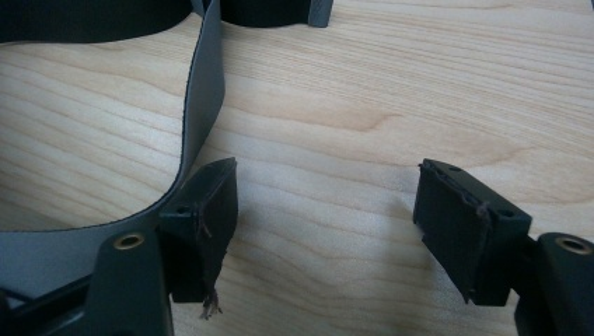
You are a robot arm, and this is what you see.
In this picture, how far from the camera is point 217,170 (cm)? about 8.5 cm
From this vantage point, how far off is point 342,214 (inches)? about 4.3 in
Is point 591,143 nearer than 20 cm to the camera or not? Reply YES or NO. YES
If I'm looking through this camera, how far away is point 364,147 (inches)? about 4.8 in
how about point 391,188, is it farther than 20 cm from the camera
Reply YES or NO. NO
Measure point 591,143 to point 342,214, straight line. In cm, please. about 10.9 cm
